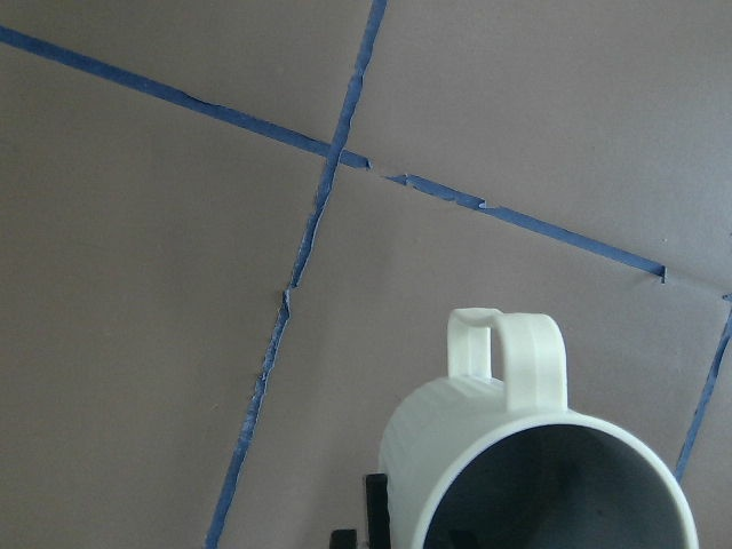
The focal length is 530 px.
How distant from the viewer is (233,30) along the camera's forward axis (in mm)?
362

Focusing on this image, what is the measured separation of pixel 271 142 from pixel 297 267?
0.091 metres

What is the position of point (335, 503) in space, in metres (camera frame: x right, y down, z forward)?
(-0.024, 0.178, 0.419)

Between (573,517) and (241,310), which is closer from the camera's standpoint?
(573,517)

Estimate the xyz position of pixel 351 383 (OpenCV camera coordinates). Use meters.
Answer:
(-0.011, 0.082, 0.411)

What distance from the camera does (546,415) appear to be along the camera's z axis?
0.524ft

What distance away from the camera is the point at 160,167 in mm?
362

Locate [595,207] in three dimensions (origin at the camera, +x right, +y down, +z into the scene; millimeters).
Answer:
(189, -58, 441)

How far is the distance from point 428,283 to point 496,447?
0.698 ft

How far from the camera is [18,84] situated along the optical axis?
1.108ft

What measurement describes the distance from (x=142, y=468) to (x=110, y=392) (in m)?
0.060

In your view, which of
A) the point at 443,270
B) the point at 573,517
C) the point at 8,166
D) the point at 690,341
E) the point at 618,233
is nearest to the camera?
the point at 573,517

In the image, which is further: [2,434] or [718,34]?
[718,34]

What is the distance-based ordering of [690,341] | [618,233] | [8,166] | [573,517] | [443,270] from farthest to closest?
[690,341] > [618,233] > [443,270] > [8,166] > [573,517]

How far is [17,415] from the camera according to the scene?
359 millimetres

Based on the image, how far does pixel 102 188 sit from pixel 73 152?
0.028 m

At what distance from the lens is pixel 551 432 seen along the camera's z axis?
20.7 centimetres

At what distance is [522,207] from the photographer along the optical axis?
1.397 ft

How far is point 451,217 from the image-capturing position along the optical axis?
413 mm

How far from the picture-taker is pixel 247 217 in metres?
0.379

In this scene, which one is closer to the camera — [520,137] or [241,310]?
[241,310]

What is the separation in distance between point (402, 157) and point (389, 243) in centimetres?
6.5

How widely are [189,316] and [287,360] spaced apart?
7.8 centimetres
